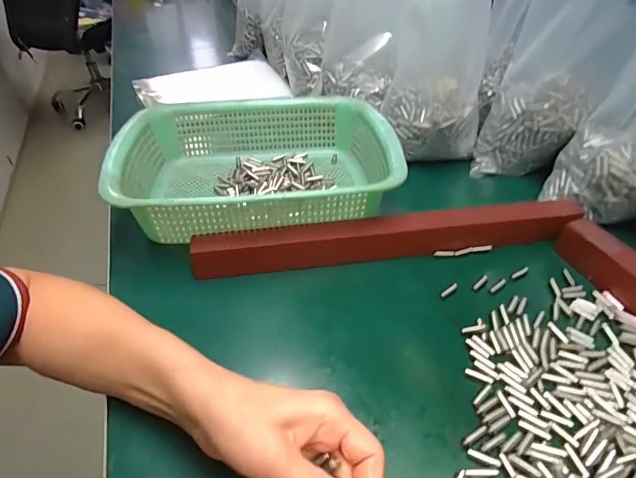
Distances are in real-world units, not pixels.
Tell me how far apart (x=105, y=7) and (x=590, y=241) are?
2551 mm

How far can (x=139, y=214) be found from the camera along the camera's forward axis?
0.369 m

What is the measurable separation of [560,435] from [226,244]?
0.304 m

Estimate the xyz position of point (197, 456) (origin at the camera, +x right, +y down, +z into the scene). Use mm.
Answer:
(-80, 145, 265)

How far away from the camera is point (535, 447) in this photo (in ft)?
0.884

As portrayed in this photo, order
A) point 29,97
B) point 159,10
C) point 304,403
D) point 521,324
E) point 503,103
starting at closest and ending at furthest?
point 304,403 → point 521,324 → point 503,103 → point 159,10 → point 29,97

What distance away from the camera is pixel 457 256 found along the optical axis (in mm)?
419

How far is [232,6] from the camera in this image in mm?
1332

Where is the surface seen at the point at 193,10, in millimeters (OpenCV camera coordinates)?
(-409, -751, 1309)

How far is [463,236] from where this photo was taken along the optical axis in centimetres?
41.1

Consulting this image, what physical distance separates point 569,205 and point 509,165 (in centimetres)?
11.8

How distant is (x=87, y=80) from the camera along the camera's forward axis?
2258 millimetres

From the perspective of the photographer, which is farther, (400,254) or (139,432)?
(400,254)

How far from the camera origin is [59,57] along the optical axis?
2.026 metres

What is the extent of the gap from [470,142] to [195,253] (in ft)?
1.271

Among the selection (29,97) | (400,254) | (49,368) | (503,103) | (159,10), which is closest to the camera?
(49,368)

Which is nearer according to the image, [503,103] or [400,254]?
[400,254]

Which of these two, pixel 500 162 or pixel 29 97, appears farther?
pixel 29 97

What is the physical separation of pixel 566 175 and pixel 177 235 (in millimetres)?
427

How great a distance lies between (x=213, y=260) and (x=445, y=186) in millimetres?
337

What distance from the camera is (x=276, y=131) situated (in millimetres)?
545

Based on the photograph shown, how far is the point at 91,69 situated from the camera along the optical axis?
7.155 feet

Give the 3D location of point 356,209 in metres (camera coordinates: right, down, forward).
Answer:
(0.039, -0.030, 0.401)
